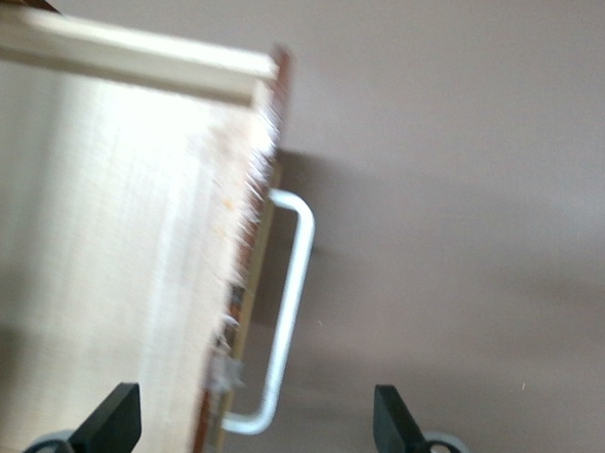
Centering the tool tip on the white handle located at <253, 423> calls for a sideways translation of 1.1 cm left.
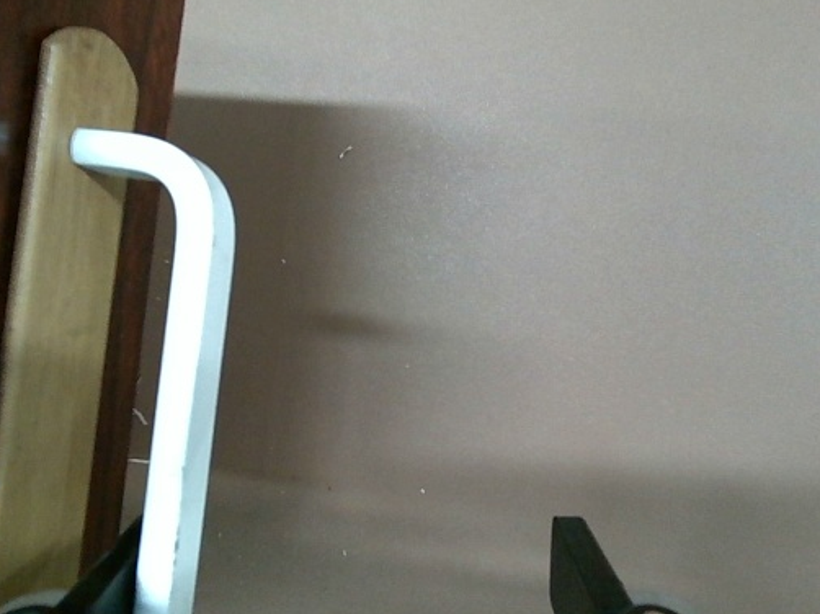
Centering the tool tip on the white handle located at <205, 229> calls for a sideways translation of 2.6 cm left.
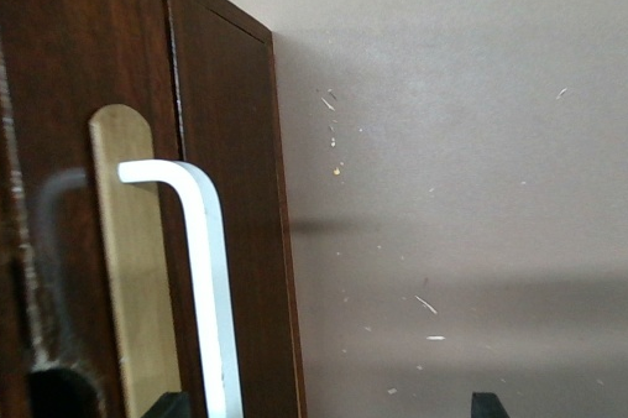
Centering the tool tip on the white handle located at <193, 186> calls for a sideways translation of 4.5 cm left.
